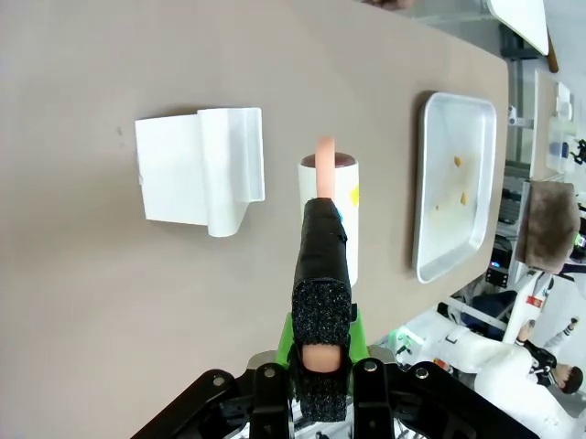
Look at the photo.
What's the depth to point column 308, row 47? Answer in centimetres. Roughly is fine.
Approx. 36 cm.
Please determine whether point column 393, row 190 is closer to the camera than point column 72, row 85. Yes or no?
No.
I want to know how far point column 328, row 119 is from the camera. Answer in centimetres. Roughly is fine.
Approx. 41 cm.
Point column 482, row 55 is it farther from camera than point column 539, row 87? Yes or no?
No.
